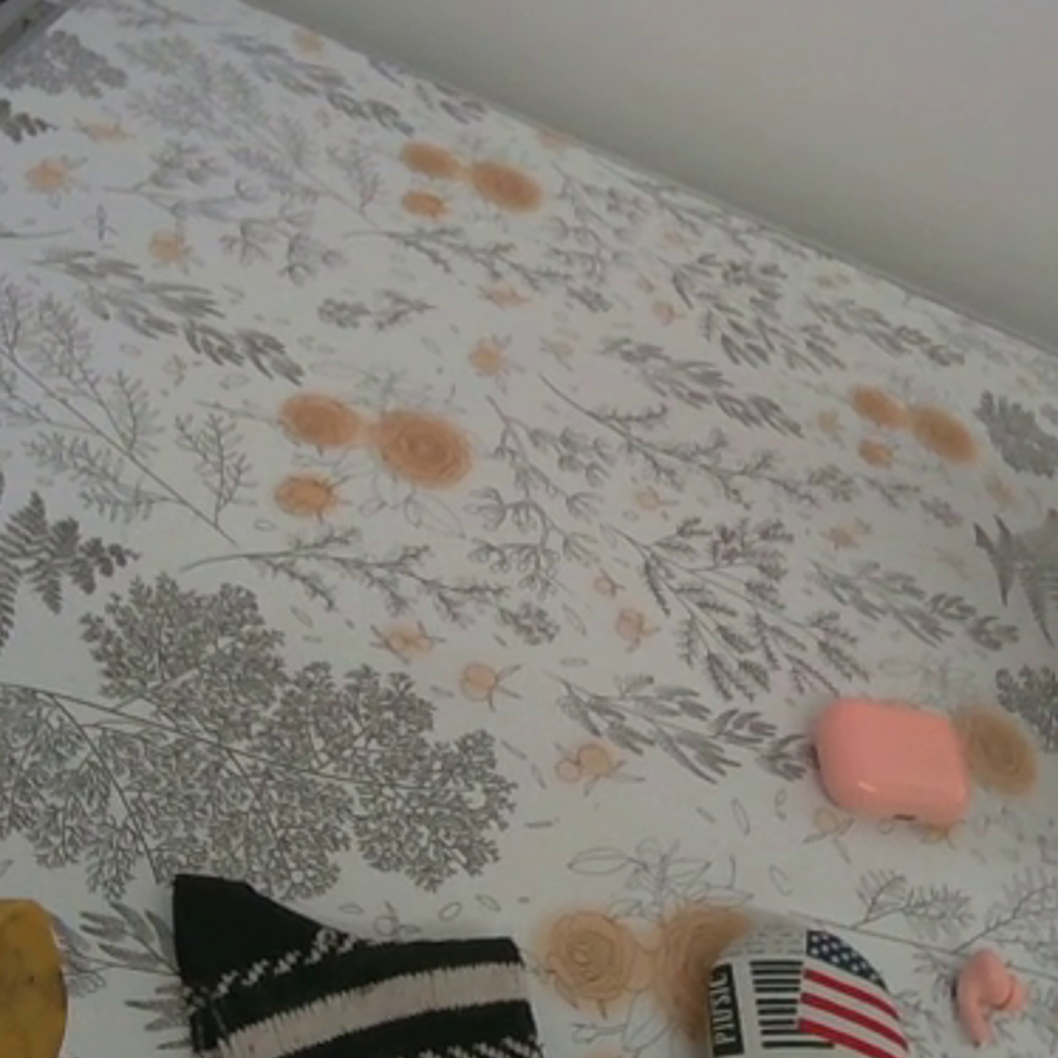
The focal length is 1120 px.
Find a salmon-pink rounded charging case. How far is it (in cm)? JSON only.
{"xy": [889, 759], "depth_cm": 40.5}
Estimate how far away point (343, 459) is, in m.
0.424
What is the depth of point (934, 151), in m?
0.677
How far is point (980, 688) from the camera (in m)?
0.476
